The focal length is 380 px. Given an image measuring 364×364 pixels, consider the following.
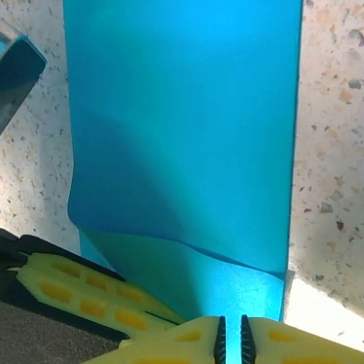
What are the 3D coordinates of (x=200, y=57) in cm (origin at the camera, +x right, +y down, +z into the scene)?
(0.6, -3.7, 11.4)

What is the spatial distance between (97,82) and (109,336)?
8.9 centimetres

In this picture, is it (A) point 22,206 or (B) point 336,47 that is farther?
(A) point 22,206

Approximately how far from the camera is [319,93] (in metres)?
0.093

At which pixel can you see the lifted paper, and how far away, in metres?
[183, 103], 0.121 metres

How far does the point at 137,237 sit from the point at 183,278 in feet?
0.080

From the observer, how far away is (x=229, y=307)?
12.2cm

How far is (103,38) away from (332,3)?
8.1cm

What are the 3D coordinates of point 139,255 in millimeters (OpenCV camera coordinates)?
(-16, 28, 146)

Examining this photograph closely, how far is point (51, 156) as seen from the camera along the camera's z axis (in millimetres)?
171

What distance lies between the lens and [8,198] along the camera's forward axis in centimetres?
20.2

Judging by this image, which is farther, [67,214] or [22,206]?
[22,206]

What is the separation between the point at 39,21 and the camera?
16.1cm

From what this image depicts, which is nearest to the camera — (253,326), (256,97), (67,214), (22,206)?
(253,326)

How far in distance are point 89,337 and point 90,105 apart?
8.6cm

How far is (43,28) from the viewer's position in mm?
160

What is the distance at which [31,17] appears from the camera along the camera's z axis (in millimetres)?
164

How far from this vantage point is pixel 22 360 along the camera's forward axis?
9.6 centimetres
